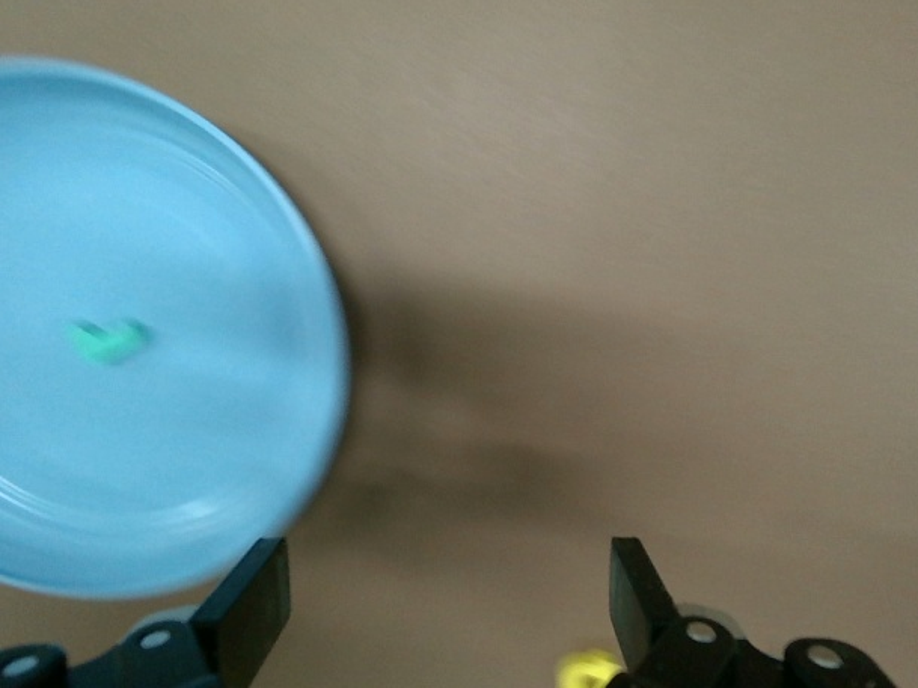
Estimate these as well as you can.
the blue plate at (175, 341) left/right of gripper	left
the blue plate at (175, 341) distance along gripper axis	0.074 metres
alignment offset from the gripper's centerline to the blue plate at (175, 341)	left 0.115 metres; up 0.052 metres
